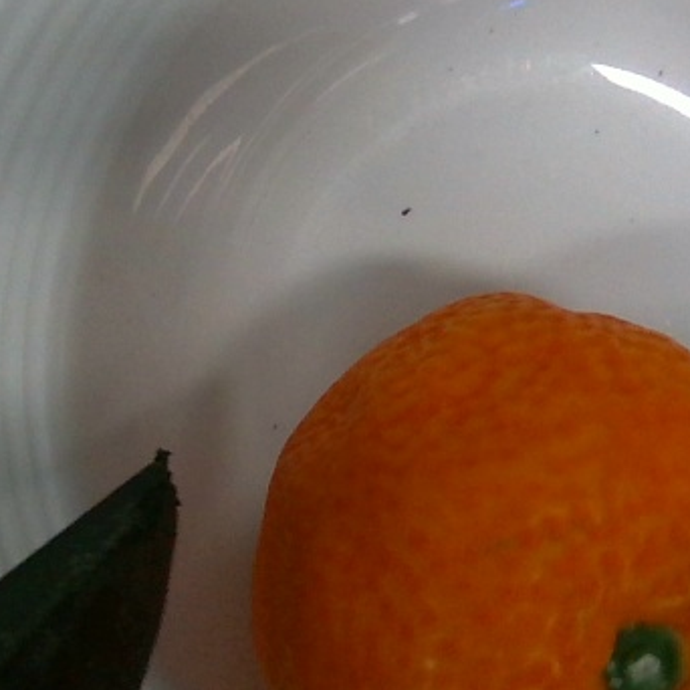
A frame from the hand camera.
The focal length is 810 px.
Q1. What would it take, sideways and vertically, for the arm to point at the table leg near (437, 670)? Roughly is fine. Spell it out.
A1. not visible

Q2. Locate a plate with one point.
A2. (33, 218)

